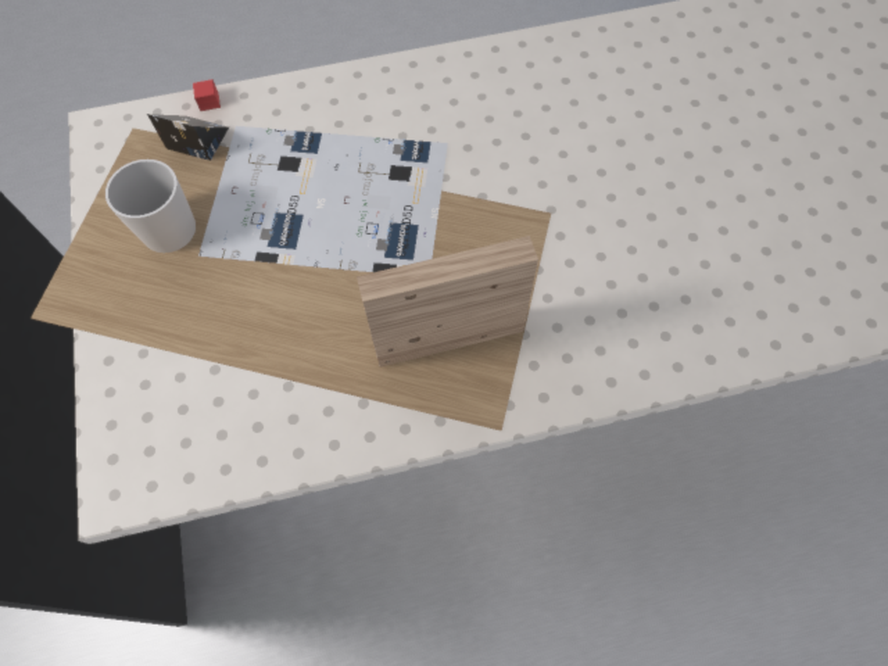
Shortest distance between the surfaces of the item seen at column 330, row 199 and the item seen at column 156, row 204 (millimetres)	13 mm
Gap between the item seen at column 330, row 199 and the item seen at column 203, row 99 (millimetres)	41 mm
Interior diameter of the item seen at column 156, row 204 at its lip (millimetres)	78 mm
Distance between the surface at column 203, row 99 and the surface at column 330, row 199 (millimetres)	239 mm
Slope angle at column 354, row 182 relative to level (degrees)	0°
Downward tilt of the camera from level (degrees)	66°
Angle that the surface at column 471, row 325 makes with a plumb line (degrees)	0°
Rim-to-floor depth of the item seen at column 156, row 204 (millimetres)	88 mm
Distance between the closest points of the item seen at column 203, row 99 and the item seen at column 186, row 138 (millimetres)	13 mm
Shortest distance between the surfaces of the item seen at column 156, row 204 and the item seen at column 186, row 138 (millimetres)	75 mm
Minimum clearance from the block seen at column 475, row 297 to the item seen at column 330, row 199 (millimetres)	73 mm
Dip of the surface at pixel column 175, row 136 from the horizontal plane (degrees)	90°
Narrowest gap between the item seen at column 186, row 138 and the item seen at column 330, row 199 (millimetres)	8 mm
